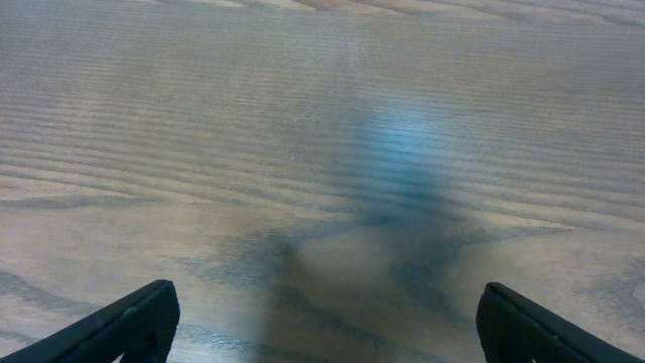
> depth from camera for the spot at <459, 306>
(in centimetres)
17.4 cm
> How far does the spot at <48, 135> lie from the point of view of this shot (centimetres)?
22.2 cm
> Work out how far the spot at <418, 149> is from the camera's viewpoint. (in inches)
8.5 in
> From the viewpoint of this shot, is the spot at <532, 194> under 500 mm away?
yes
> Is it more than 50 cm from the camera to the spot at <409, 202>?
no
